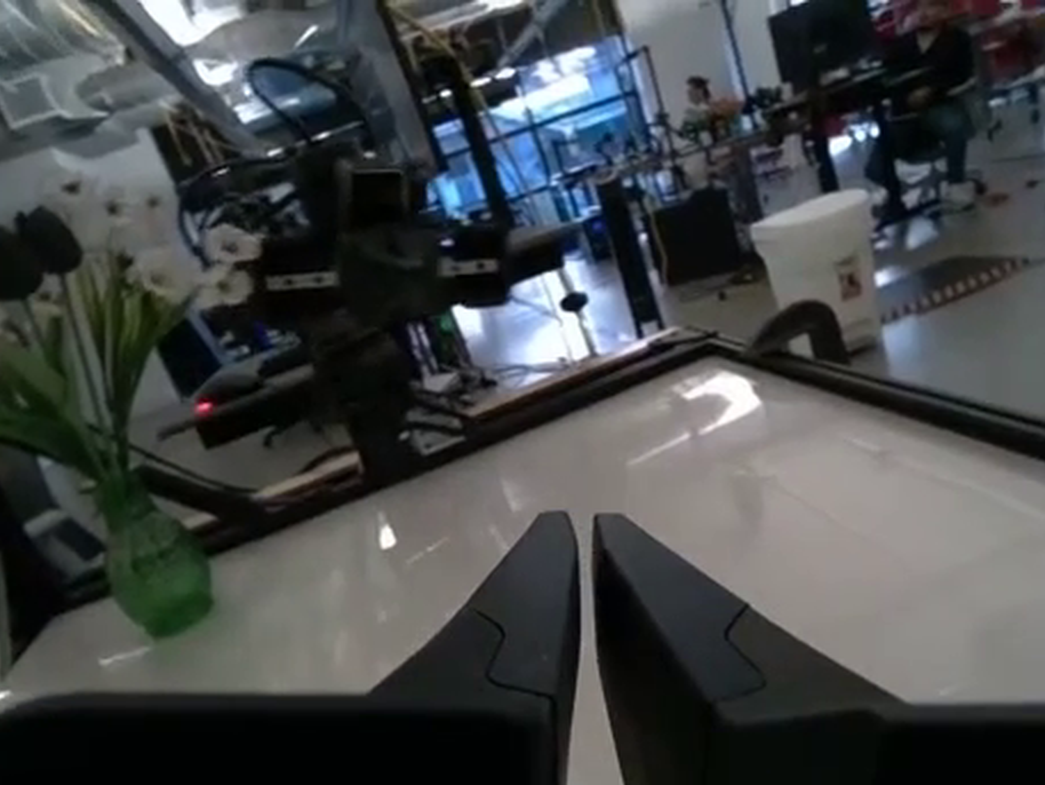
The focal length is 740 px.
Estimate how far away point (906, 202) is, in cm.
481.9
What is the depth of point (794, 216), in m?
3.14
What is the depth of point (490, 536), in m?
0.57
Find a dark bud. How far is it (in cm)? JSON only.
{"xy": [44, 232], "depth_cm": 49.3}
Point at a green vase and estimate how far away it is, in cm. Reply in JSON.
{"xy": [156, 564], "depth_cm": 58.7}
